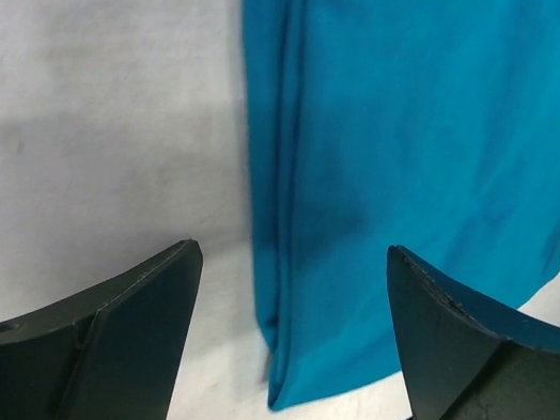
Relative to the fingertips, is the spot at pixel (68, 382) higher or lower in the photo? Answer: lower
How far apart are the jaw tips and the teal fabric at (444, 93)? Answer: ~8.4 cm
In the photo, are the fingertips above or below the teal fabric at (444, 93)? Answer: below
